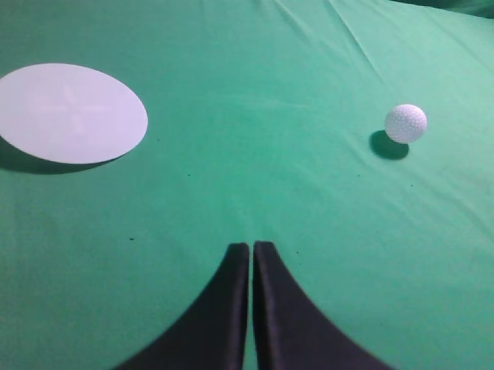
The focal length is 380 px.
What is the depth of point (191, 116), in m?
0.353
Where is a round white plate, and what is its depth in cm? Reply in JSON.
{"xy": [67, 113], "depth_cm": 30.6}
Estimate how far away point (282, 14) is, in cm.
55.8
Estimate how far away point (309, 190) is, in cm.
32.2
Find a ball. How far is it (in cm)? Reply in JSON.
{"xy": [405, 126], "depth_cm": 37.3}
